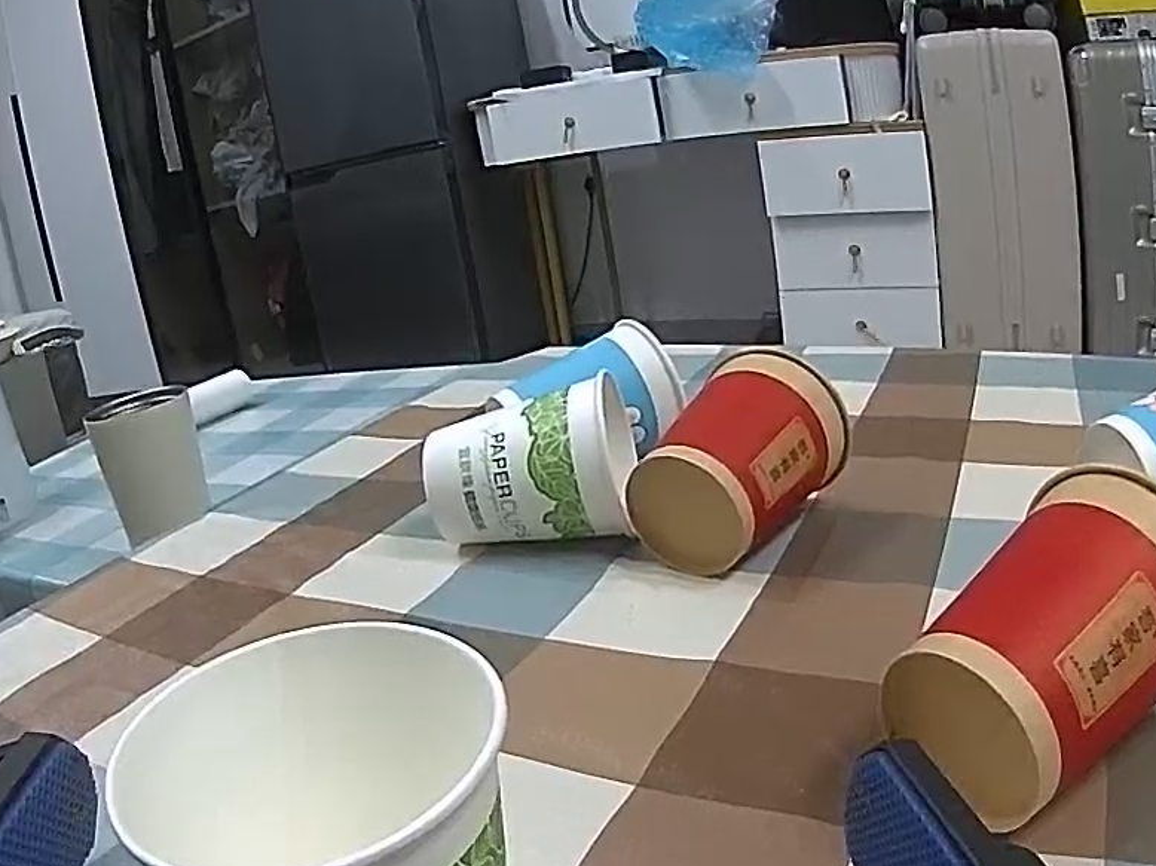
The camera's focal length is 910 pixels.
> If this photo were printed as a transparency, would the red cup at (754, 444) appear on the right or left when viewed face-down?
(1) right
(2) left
2
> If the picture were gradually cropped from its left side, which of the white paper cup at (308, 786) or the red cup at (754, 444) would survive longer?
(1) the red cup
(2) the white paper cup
1
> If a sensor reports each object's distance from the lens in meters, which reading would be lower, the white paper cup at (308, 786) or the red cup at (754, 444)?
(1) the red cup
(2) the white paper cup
2
